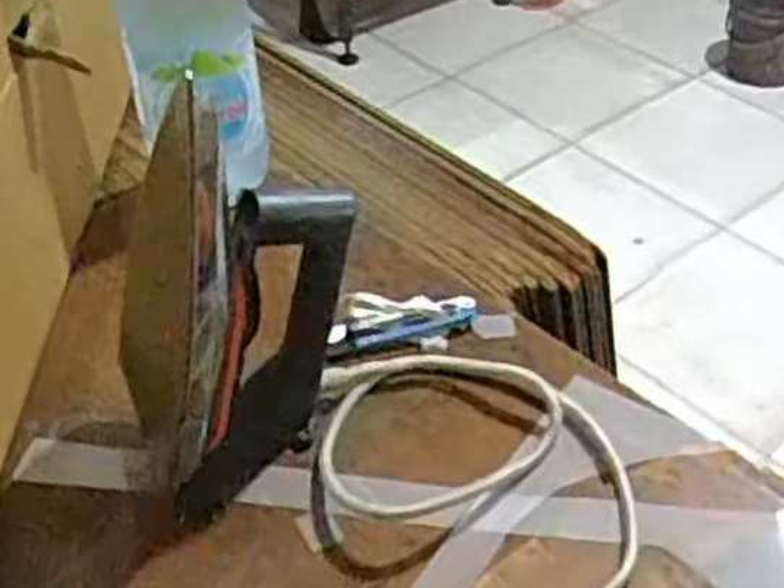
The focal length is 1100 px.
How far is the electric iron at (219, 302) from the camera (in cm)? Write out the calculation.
Edges: (182, 78), (202, 525)
Physical size across the view ≈ 23.5 cm
Apparent size = √((202 - 182)² + (525 - 78)²) = 447 px
Distance from the camera = focal length × physical size / apparent size = 1100 × 23.5 / 447 = 57.8 cm
